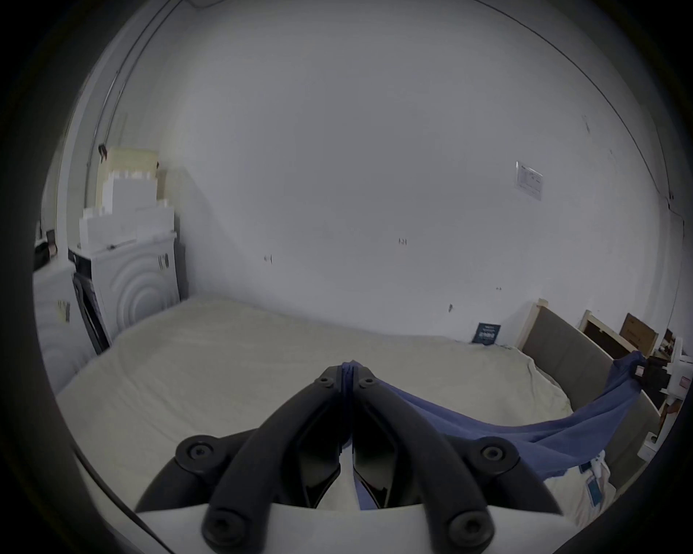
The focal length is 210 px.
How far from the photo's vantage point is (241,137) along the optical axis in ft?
2.737

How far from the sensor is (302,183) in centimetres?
89.0

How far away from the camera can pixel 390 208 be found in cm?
88.6

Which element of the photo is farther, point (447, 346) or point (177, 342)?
point (447, 346)

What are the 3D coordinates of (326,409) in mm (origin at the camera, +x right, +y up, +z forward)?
(-8, -55, 74)

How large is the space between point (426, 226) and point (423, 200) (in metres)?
0.124

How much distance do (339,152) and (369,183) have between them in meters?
0.202

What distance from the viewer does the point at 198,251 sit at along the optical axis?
3.441ft

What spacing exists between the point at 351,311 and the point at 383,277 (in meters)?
0.240

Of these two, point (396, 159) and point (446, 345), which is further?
point (446, 345)

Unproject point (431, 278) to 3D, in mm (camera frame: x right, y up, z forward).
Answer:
(417, -5, 957)

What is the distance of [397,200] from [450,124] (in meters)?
0.489

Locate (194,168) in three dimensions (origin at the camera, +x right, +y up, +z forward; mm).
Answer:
(-905, 648, 900)

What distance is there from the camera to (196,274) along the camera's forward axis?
1093 mm

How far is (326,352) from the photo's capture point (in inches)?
31.20

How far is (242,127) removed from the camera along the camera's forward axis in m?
0.815

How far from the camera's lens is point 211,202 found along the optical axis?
95.5 cm

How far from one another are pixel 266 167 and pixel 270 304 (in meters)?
0.722

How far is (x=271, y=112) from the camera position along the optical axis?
0.785 metres

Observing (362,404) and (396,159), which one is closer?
(362,404)

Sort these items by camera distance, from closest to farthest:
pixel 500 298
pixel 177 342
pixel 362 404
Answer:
pixel 362 404 → pixel 177 342 → pixel 500 298

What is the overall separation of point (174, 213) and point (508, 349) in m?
2.242

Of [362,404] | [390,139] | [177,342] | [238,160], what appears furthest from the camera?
[238,160]
